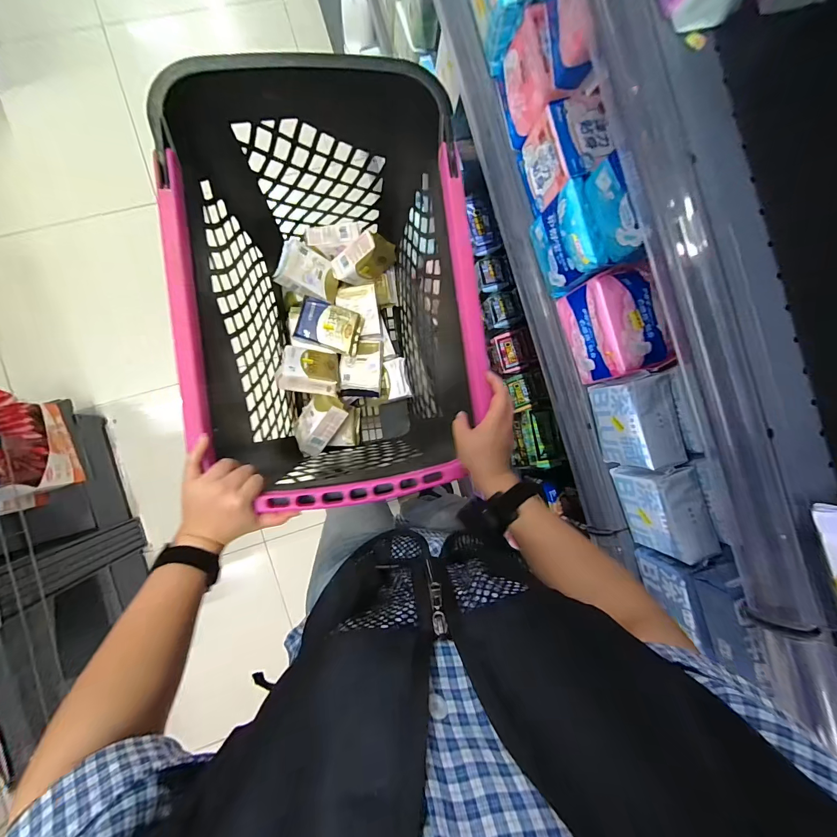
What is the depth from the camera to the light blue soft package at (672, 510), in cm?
46.1
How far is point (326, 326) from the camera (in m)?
0.75
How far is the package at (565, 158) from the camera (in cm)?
44.2
